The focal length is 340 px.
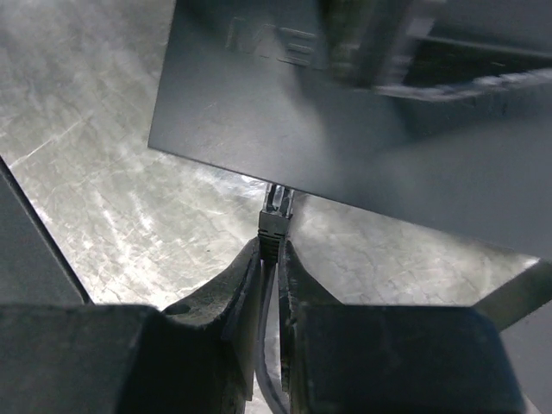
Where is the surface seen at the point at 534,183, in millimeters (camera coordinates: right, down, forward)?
(89, -8, 119)

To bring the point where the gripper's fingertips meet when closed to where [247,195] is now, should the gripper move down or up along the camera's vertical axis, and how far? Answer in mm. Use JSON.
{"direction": "up", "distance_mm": 23}

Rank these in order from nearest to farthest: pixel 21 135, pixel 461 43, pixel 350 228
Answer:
pixel 461 43
pixel 350 228
pixel 21 135

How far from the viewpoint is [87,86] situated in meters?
0.165

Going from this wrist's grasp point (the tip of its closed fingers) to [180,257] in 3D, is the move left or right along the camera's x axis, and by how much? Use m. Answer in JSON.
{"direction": "left", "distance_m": 0.046}

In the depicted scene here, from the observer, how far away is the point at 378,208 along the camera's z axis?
12.6 cm

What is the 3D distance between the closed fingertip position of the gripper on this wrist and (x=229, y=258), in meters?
0.027

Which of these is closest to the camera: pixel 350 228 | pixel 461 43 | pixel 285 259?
pixel 461 43

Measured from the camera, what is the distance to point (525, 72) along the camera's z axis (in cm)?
6.9

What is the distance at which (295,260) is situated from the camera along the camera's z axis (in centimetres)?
11.4

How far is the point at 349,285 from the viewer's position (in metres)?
0.157

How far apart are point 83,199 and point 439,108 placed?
171mm

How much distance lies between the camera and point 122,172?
168 mm

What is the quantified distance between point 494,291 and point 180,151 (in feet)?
0.473

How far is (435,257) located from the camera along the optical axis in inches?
5.84

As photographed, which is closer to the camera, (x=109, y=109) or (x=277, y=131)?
(x=277, y=131)

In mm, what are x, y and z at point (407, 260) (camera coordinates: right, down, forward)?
(56, 25, 151)

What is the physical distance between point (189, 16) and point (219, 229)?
0.090 meters

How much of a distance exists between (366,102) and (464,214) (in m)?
0.055

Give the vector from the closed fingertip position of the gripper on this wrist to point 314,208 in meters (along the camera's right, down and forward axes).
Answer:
(0.020, -0.017, 0.005)

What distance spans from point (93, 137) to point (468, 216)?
6.81 inches

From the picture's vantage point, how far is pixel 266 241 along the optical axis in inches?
5.61

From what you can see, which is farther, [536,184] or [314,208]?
[314,208]

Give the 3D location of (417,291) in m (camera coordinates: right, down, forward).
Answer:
(0.061, 0.039, 0.152)

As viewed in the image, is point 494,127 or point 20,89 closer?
point 494,127

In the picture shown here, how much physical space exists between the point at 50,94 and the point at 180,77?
90mm

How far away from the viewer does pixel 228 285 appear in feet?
0.301
